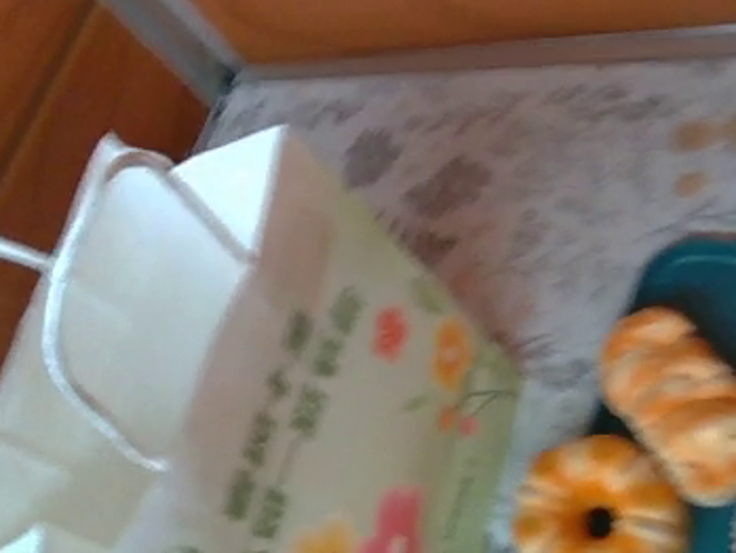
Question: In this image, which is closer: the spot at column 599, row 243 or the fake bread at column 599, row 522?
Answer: The fake bread at column 599, row 522 is nearer the lens.

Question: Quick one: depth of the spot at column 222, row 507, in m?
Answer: It's 0.30 meters away.

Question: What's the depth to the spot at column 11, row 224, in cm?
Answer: Its depth is about 74 centimeters.

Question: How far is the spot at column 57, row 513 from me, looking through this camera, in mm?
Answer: About 326 millimeters from the camera.

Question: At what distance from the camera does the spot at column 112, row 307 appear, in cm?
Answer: Close to 37 centimeters.

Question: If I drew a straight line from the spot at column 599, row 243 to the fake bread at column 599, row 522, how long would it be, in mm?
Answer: Roughly 194 millimeters.

